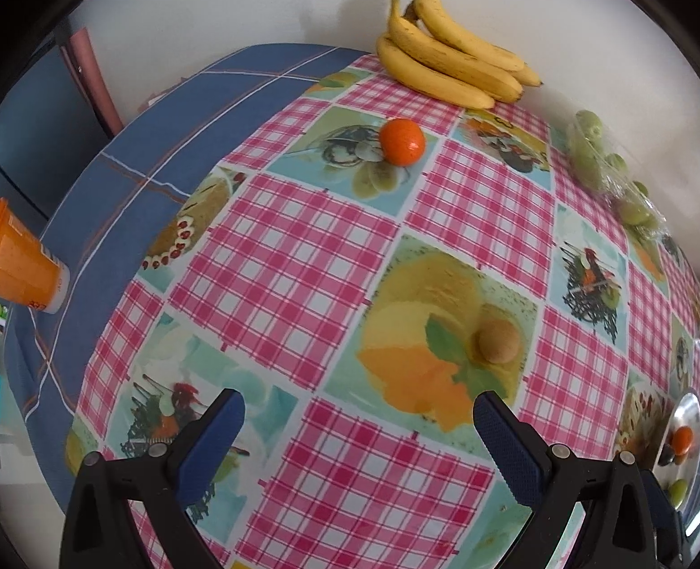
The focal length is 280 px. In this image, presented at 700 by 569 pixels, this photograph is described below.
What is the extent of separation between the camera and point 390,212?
19.2cm

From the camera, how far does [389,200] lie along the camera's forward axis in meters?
0.197

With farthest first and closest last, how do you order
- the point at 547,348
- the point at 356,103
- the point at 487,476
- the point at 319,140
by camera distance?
the point at 356,103
the point at 319,140
the point at 547,348
the point at 487,476

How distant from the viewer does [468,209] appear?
19.9 cm

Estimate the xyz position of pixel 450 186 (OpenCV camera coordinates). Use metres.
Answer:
(0.082, -0.082, 0.207)

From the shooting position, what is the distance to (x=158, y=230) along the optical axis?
187 millimetres

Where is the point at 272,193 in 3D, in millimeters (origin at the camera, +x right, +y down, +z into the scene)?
(-59, -70, 198)

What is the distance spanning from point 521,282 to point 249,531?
24.7 centimetres

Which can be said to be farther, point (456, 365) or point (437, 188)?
point (437, 188)

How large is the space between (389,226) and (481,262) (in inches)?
2.75

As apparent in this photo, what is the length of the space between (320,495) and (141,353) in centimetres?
14.9

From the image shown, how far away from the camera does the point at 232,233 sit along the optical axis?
0.606 feet

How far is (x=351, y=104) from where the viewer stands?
25.2 centimetres

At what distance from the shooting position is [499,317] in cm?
16.4

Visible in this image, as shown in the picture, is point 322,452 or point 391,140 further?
point 391,140

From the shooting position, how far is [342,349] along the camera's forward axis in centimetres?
15.4

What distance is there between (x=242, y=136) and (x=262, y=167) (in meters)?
0.063
